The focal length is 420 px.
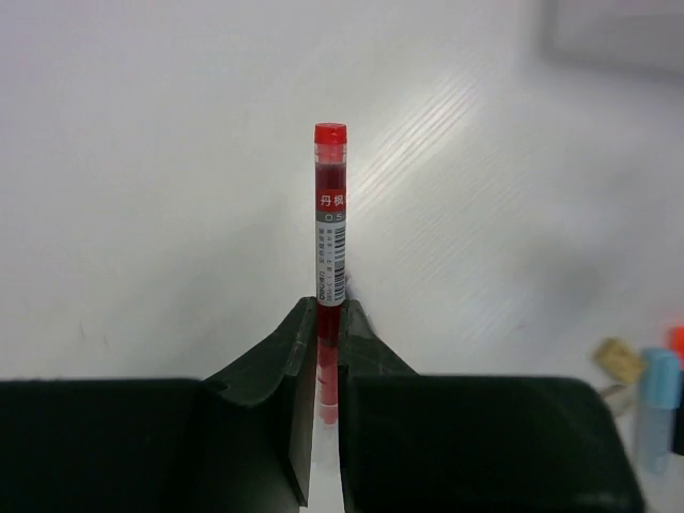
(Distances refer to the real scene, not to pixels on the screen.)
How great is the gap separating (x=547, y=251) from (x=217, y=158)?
0.249m

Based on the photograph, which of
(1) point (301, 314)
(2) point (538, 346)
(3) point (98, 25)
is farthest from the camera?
(2) point (538, 346)

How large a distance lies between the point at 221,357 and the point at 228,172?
0.417 feet

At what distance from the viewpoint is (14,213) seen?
267 mm

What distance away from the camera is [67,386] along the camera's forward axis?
3.5cm

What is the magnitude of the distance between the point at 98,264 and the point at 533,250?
1.010 ft

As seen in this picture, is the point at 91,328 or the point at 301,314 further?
the point at 91,328

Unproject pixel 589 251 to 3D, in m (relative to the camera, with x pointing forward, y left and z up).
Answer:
(0.318, -0.188, 0.008)

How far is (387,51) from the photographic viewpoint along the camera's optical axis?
288mm

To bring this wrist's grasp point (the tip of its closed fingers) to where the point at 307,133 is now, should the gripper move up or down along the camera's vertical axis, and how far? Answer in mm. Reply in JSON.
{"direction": "up", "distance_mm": 105}

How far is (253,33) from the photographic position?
27.7cm

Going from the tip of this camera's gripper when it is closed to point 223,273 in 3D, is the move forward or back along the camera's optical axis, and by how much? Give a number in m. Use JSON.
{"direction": "forward", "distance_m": 0.136}

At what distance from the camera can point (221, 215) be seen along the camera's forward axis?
283 millimetres

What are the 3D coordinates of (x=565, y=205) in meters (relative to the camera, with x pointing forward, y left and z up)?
(0.313, -0.167, 0.043)

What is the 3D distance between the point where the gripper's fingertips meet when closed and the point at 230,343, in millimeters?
163

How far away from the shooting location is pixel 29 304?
272 mm

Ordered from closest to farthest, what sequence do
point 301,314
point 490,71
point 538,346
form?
point 301,314, point 490,71, point 538,346

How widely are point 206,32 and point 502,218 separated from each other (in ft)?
0.794

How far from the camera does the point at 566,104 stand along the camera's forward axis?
1.008 feet

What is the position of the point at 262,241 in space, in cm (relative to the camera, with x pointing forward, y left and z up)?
(28.7, 5.7, 1.4)

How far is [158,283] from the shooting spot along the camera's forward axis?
0.922ft

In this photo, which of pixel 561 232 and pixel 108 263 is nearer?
pixel 108 263

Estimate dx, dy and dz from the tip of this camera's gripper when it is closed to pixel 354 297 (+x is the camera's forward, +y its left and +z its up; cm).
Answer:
(14.9, -1.3, -0.9)

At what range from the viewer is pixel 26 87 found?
263 mm

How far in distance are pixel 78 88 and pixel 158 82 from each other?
5.0 centimetres

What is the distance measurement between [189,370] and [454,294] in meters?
0.196

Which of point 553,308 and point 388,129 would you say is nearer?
point 388,129
